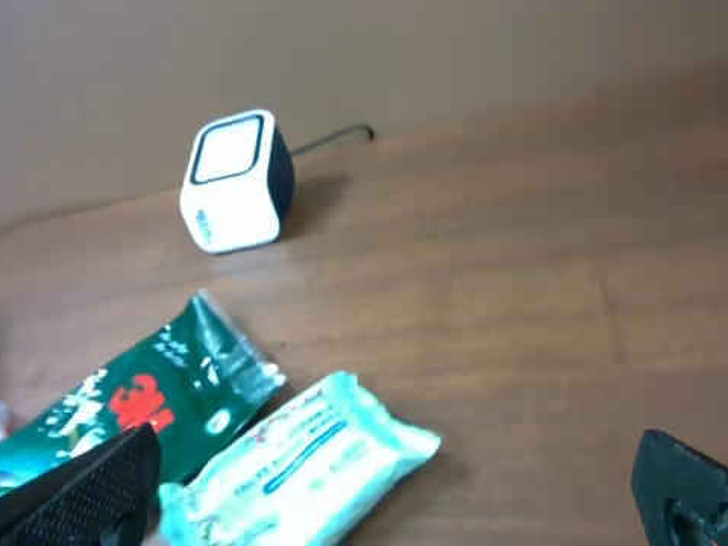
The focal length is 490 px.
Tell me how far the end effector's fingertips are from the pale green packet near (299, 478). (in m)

Looks like 0.15 m.

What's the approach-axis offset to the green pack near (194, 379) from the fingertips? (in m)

Around 0.19 m to go.

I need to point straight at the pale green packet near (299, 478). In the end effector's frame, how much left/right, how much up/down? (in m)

Shift 0.04 m left and 0.11 m down.

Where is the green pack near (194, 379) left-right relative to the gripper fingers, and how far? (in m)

It's 0.13 m left.

